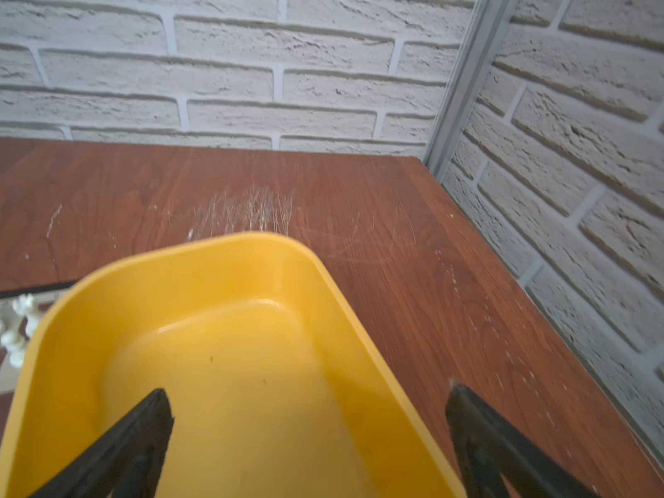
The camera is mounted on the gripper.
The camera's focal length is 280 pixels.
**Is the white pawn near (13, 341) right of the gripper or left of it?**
The answer is left.

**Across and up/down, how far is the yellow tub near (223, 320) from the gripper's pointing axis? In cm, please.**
It's 6.6 centimeters left and 6.8 centimeters down.

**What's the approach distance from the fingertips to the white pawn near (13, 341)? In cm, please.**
Something like 6.6 centimeters.

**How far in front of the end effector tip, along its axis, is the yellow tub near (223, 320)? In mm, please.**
About 116 millimeters.

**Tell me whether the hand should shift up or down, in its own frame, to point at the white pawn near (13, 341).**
Shift down.

